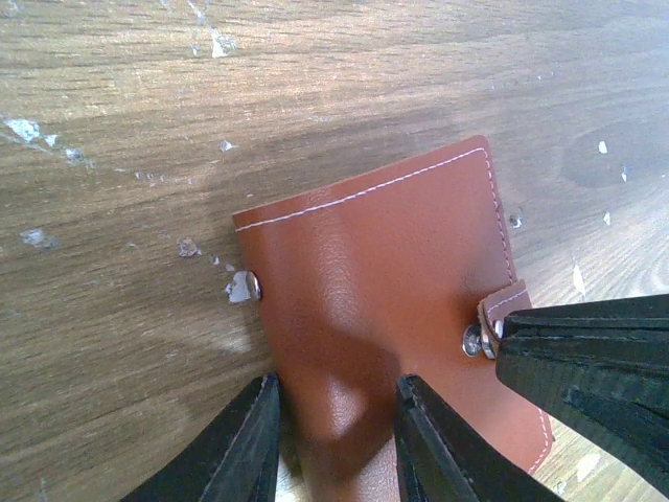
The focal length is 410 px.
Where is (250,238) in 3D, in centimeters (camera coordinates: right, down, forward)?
(-1.7, -0.3, 8.4)

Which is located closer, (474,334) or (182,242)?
(182,242)

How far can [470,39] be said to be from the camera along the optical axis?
0.135 metres

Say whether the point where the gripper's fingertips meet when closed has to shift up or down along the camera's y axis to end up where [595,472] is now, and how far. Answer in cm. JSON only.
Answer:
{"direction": "down", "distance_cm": 6.1}

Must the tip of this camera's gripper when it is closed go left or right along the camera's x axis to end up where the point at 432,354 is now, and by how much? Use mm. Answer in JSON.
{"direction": "right", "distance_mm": 24}

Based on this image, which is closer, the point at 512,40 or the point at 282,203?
the point at 282,203

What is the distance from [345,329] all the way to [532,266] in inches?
3.81

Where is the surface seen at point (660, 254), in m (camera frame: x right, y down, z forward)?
(0.170, 0.000, 0.211)

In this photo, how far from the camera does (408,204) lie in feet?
0.320

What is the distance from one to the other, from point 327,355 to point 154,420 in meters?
0.039

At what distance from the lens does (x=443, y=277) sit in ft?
0.344

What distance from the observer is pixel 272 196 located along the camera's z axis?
0.099 meters

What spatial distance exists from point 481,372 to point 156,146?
99mm

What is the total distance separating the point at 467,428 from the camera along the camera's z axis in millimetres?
67

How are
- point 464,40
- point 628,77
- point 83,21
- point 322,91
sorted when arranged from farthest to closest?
point 628,77, point 464,40, point 322,91, point 83,21

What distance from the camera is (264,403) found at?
83 millimetres

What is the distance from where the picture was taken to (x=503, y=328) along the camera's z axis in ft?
0.321

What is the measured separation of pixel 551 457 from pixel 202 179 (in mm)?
166

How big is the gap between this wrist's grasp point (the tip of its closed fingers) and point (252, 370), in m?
0.021

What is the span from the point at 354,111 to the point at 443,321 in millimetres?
61

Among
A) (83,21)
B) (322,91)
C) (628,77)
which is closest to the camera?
(83,21)

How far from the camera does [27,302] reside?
0.242ft

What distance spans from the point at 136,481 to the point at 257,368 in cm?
3.3

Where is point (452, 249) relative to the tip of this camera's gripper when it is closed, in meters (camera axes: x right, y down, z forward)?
(0.030, -0.036, 0.011)

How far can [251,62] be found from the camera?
96 mm

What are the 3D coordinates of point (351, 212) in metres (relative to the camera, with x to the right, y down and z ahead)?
(0.004, -0.009, 0.089)

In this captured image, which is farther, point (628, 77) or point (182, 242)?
point (628, 77)
